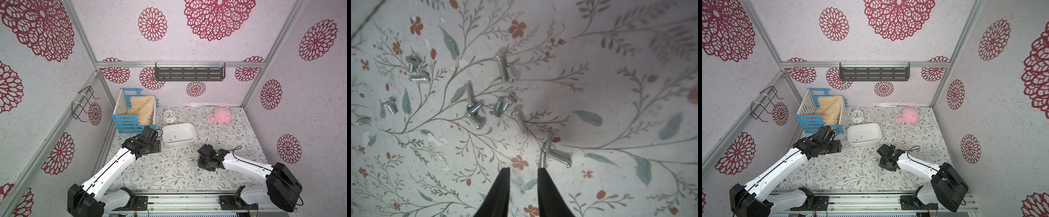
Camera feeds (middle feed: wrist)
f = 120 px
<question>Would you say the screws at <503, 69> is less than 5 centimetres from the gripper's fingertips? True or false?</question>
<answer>False</answer>
